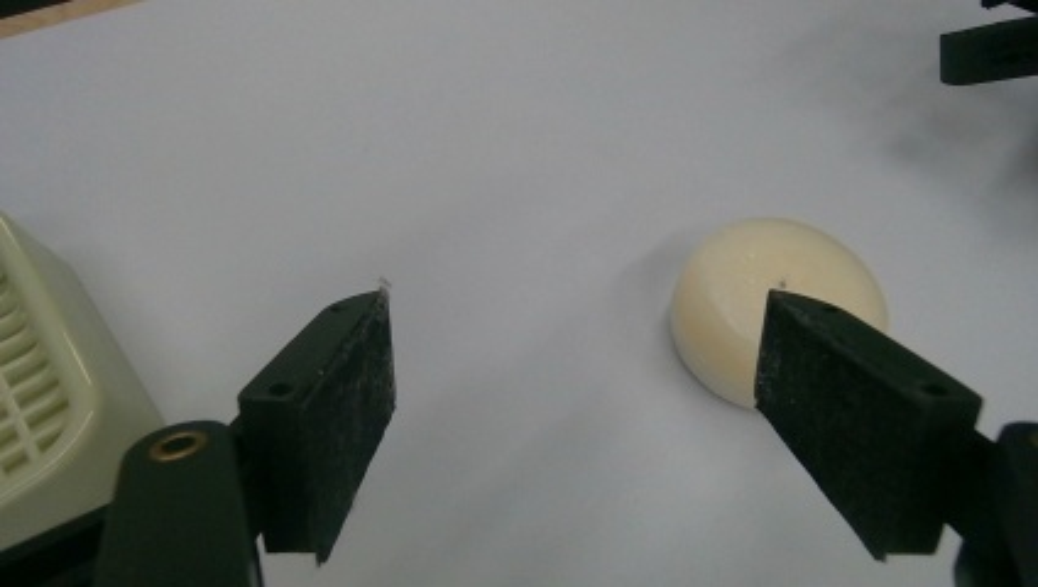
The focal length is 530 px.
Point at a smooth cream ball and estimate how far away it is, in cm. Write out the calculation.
Position in the image: (769, 253)
Endpoints: (678, 353), (849, 252)
Size in pixels = √((849 - 678)² + (353 - 252)²) = 199 px
Real size ≈ 6.8 cm
Depth = focal length × real size / size in pixels = 530 × 6.8 / 199 = 18.1 cm
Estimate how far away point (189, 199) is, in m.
0.229
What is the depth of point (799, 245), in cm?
18.1
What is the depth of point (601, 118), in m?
0.272
